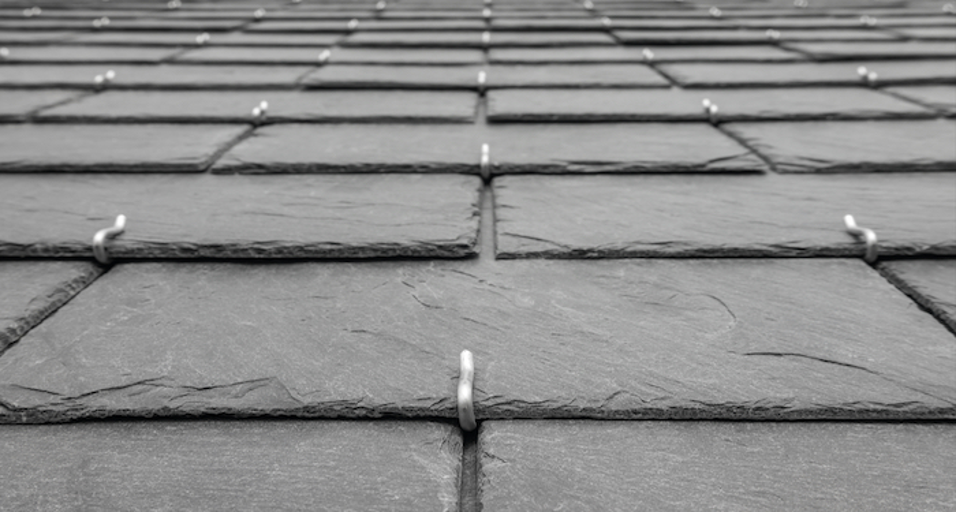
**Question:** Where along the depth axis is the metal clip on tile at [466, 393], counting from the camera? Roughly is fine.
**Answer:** 22 cm

